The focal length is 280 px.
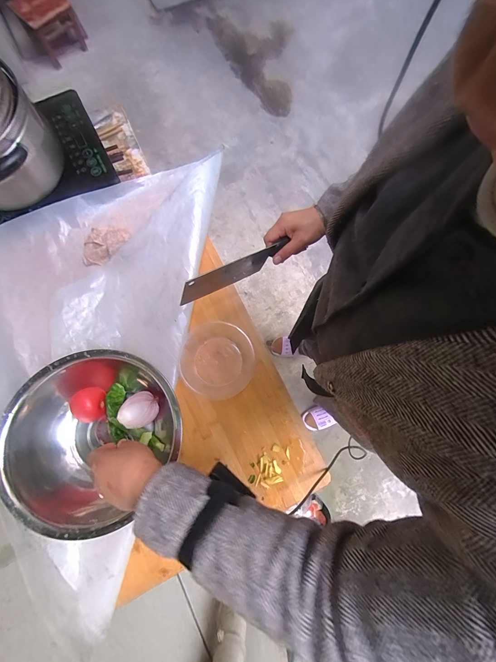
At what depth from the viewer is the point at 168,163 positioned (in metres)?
1.777

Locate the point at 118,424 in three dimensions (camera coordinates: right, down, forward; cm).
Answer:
(-24.1, 17.3, 52.7)

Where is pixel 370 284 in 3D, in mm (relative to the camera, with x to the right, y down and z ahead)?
(96, -36, 210)

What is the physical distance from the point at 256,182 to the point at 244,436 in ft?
5.245

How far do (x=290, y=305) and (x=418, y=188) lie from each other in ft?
4.282

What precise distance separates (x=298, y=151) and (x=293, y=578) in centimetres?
204.2

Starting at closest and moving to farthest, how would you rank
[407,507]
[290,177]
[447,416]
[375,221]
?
[447,416] < [375,221] < [407,507] < [290,177]

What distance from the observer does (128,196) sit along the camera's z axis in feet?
2.130

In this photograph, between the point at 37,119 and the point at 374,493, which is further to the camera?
the point at 374,493

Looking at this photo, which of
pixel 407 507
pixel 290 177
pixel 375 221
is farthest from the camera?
pixel 290 177

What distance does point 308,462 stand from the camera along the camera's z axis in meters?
0.553

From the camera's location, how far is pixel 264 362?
590 mm

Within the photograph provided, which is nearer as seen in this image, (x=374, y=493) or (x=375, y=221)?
(x=375, y=221)

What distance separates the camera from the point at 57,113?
663 millimetres

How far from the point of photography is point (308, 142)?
175.3cm

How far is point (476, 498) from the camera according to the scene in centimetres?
14.5

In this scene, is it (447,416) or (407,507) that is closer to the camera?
(447,416)

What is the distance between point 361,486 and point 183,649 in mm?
956

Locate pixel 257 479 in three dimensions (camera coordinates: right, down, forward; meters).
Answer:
(0.019, 0.288, 0.539)

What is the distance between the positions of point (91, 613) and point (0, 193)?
2.524ft

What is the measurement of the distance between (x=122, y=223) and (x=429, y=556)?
0.726 metres

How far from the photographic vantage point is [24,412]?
17.88 inches

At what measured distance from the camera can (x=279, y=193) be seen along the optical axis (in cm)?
167.2
